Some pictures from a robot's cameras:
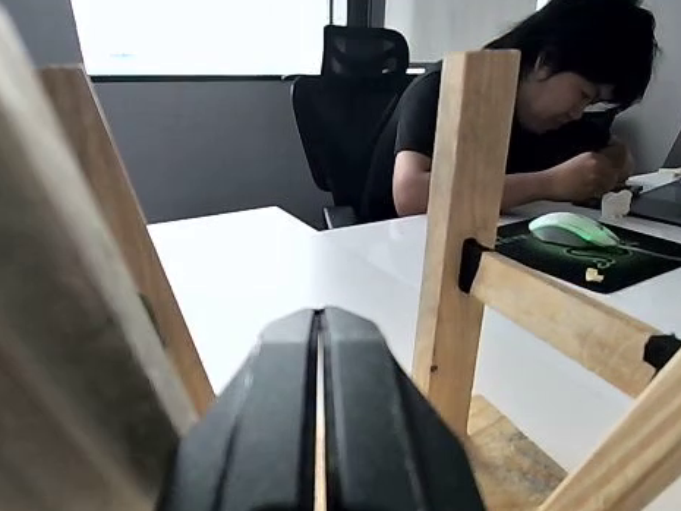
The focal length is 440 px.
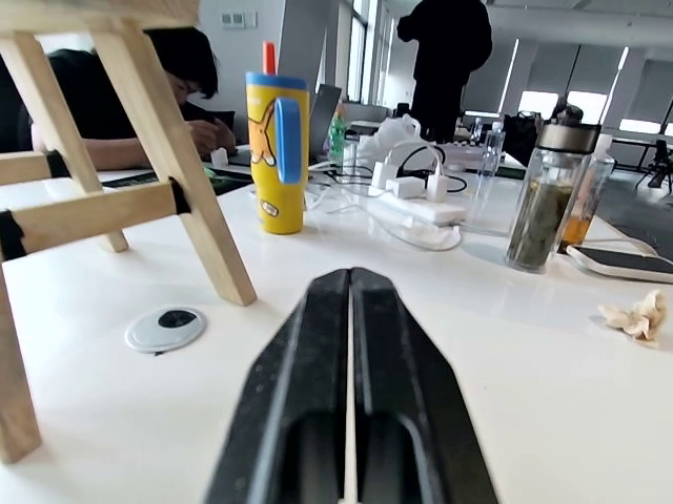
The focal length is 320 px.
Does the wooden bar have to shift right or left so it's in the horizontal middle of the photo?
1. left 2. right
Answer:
2
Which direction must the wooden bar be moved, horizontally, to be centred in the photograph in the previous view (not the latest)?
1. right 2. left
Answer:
2
